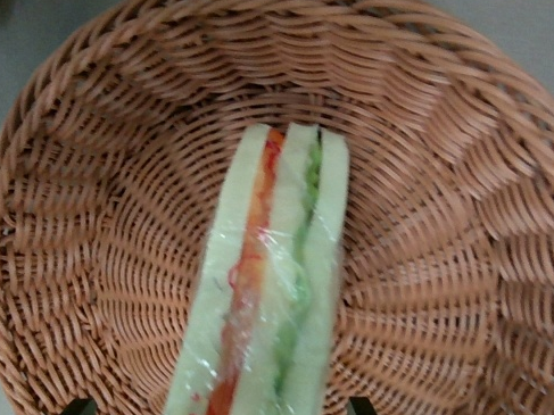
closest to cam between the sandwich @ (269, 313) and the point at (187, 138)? The sandwich @ (269, 313).
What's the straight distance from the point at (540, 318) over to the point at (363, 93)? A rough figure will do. 12 centimetres.
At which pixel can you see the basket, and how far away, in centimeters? (461, 176), 19 centimetres
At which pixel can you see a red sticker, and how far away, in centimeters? I can't tell, because I don't see any red sticker.
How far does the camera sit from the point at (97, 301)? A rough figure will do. 25 centimetres.
